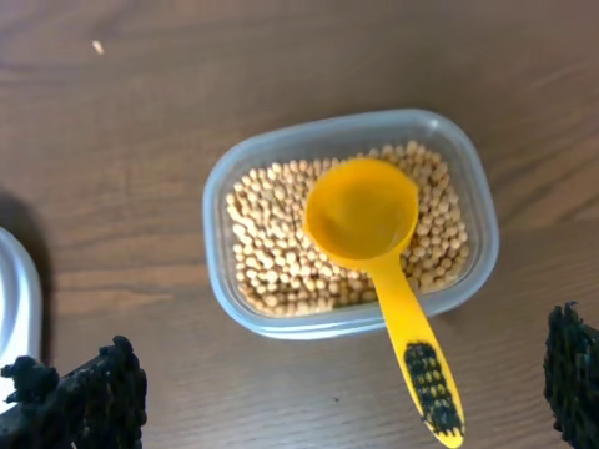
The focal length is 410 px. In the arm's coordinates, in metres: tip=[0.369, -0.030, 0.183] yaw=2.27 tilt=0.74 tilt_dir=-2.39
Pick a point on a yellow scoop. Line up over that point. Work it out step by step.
Yellow scoop: pixel (362, 207)
Going straight down, the gripper lands at: (344, 358)
Offset right in the picture ~ 0.012 m
Offset up in the picture ~ 0.089 m
Picture right, in the arm's axes = (cos(yaw), sin(yaw)) = (cos(2.27), sin(2.27)) = (-0.644, 0.765)
Picture up, in the arm's axes = (-sin(yaw), cos(yaw)) = (-0.765, -0.644)
Move = offset right * picture right + offset up * picture up = 0.012 * (-0.644, 0.765) + 0.089 * (-0.765, -0.644) = (-0.076, -0.048) m
Goal = tip + move = (0.369, -0.030) + (-0.076, -0.048) = (0.293, -0.078) m
Length of the move = sqrt((-0.076)**2 + (-0.048)**2) = 0.090 m
Lined up before the move (within 0.02 m)? 0.090 >= 0.02, so no
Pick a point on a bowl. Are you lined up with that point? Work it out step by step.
Bowl: pixel (340, 137)
Going straight down, the gripper lands at: (344, 358)
Offset right in the picture ~ -0.001 m
Offset up in the picture ~ 0.126 m
Picture right, in the arm's axes = (cos(yaw), sin(yaw)) = (cos(2.27), sin(2.27)) = (-0.644, 0.765)
Picture up, in the arm's axes = (-sin(yaw), cos(yaw)) = (-0.765, -0.644)
Move = offset right * picture right + offset up * picture up = -0.001 * (-0.644, 0.765) + 0.126 * (-0.765, -0.644) = (-0.096, -0.082) m
Goal = tip + move = (0.369, -0.030) + (-0.096, -0.082) = (0.273, -0.112) m
Length of the move = sqrt((-0.096)**2 + (-0.082)**2) = 0.126 m
Lined up (within 0.02 m)? 0.126 >= 0.02, so no
